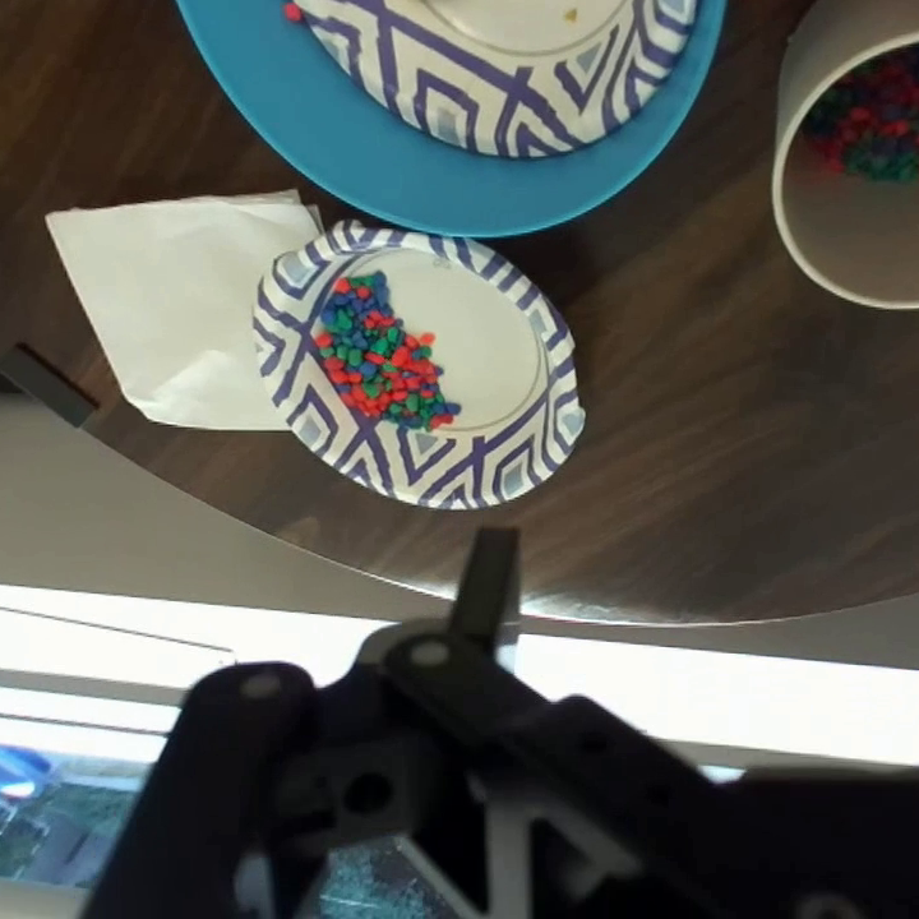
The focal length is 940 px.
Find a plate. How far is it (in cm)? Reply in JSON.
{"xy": [475, 463], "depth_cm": 46.1}
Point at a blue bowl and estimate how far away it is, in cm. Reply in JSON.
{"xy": [440, 189], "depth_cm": 33.6}
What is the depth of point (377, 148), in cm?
33.6
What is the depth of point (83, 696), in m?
1.02
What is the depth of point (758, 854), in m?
0.07
